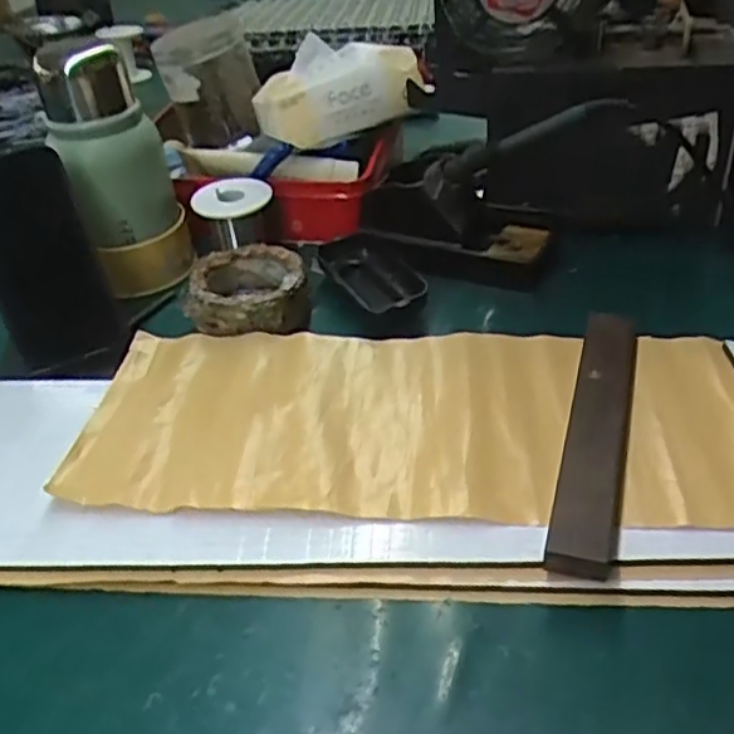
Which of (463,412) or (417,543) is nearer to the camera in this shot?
(417,543)

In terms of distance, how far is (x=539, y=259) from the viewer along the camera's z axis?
23.30 inches

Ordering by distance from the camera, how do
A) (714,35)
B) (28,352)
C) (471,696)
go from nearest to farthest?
1. (471,696)
2. (28,352)
3. (714,35)

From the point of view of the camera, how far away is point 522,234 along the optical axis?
23.71 inches

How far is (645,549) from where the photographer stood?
0.383 meters

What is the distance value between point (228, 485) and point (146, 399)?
109 mm

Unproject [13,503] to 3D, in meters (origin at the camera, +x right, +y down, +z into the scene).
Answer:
(-0.197, 0.076, 0.433)

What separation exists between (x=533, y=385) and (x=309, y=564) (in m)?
0.181

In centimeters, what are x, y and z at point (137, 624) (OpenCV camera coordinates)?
(-11.3, 12.7, 38.4)

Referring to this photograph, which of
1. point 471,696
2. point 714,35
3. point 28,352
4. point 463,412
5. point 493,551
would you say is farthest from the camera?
point 714,35

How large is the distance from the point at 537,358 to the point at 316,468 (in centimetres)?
16.6

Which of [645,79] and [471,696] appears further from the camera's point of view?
[645,79]

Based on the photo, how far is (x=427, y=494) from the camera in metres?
0.414

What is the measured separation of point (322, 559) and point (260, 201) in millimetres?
308

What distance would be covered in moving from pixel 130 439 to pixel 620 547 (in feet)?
0.928

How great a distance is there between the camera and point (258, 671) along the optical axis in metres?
0.359

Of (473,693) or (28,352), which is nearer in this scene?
(473,693)

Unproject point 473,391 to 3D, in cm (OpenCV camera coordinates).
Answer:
(6.5, 1.5, 48.0)

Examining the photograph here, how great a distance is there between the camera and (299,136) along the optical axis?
2.196 ft

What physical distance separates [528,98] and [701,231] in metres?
0.168

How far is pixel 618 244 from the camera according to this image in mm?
611

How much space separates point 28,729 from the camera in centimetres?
34.3

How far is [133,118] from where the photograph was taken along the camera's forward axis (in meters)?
0.565
